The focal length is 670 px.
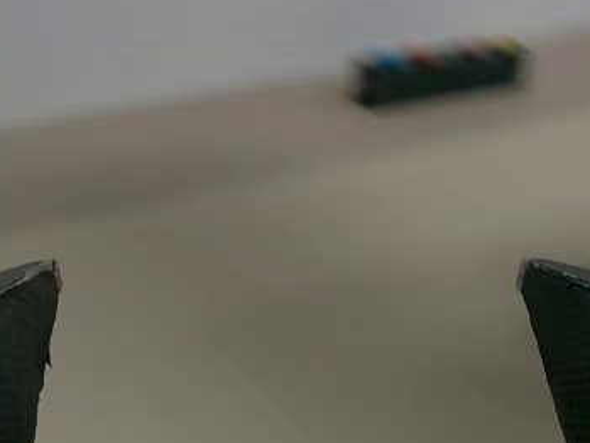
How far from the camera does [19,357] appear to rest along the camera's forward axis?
81 mm

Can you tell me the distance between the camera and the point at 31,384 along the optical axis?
85 millimetres

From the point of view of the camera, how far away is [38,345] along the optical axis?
0.090 m

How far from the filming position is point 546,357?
0.099 metres
